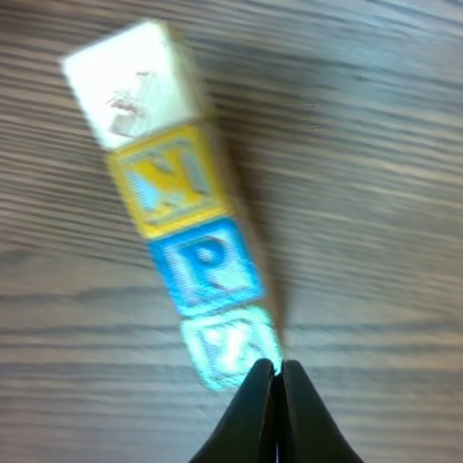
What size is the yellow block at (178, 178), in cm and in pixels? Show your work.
Physical size: about 3.1 cm
Edge pixels: (122, 197), (215, 166)
Apparent size = sqrt((215 - 122)^2 + (197 - 166)^2) = 98 px
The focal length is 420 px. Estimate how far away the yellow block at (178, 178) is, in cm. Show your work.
Depth = focal length * physical size / apparent size = 420 * 3.1 / 98 = 13.3 cm
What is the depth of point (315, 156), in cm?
15.6
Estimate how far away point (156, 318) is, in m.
0.177
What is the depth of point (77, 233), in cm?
16.7
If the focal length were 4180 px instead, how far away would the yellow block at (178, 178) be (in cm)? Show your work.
Depth = focal length * physical size / apparent size = 4180 * 3.1 / 98 = 132.2 cm
